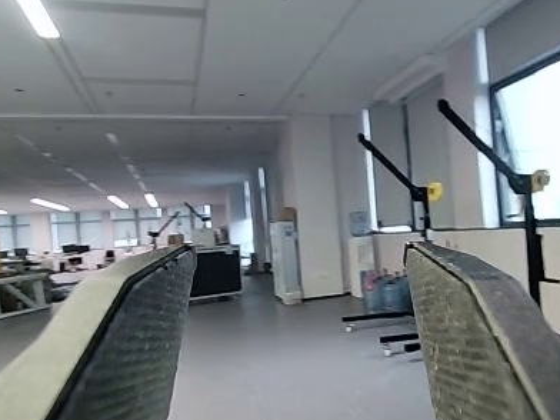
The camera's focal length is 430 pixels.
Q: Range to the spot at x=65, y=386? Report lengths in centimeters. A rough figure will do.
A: 6 cm
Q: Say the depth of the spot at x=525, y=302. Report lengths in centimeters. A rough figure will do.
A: 7 cm
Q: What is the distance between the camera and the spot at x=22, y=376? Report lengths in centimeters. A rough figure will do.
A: 6 cm
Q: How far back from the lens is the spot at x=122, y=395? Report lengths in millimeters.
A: 74 mm
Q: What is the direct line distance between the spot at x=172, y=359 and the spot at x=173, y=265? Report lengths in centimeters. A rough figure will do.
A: 2 cm
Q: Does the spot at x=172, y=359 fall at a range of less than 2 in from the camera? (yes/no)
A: No
